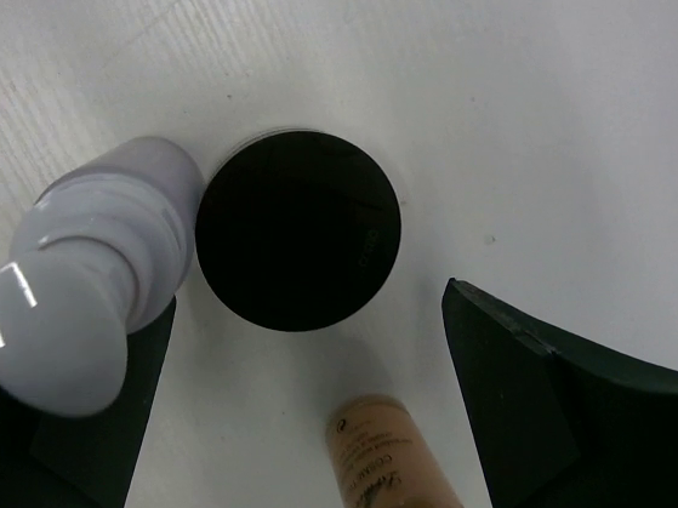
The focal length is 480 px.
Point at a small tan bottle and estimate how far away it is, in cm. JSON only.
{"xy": [388, 472], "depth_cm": 15.1}
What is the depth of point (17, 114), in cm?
14.7
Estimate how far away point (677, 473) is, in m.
0.056
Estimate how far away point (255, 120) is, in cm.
15.9
